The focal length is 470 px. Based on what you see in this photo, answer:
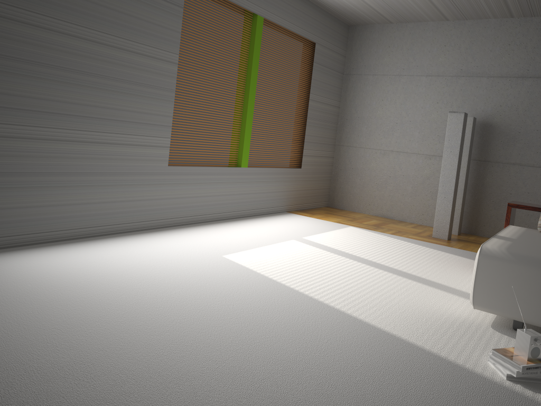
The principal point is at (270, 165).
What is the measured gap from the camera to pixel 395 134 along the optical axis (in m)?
7.52

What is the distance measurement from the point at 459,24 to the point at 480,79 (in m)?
0.89

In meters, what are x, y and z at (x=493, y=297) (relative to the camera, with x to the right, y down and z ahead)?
(1.46, 0.87, 3.06)

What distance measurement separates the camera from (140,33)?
4423 mm

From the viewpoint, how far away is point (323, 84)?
750 centimetres

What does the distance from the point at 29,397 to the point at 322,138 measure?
632 cm

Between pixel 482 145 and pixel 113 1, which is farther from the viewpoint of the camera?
pixel 482 145

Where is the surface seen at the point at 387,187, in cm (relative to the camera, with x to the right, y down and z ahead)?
(190, 36, 759)

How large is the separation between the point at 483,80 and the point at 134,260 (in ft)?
18.3

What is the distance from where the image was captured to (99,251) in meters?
3.84

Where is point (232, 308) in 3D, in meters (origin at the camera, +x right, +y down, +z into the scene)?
(-0.23, 0.89, 2.91)

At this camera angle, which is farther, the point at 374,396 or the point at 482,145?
the point at 482,145

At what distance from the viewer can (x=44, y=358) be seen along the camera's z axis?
206 centimetres

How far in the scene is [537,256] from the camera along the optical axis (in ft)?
9.81

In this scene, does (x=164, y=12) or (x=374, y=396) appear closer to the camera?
(x=374, y=396)

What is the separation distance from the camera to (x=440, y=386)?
7.26 ft

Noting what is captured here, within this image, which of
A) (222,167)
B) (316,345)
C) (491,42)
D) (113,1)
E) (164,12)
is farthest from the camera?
(491,42)

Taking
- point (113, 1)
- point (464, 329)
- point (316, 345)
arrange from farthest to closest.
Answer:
point (113, 1)
point (464, 329)
point (316, 345)

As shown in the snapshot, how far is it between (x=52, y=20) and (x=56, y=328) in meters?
2.46

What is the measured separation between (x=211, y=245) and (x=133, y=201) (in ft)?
2.93

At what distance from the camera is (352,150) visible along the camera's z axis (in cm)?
794

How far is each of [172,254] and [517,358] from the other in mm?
2648

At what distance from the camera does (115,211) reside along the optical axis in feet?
14.6
